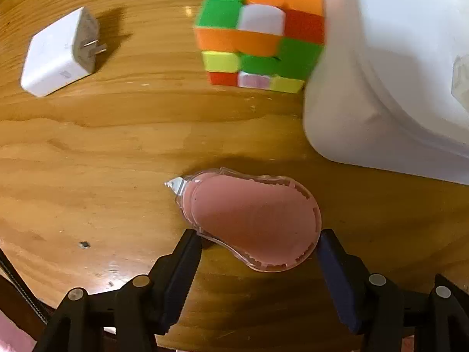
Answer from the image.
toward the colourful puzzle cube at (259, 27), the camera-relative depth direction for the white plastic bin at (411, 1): closer
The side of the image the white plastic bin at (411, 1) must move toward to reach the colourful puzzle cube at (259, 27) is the left.
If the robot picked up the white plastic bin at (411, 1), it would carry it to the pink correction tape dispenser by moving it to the left in the frame.
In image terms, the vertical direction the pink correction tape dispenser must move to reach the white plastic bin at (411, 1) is up.
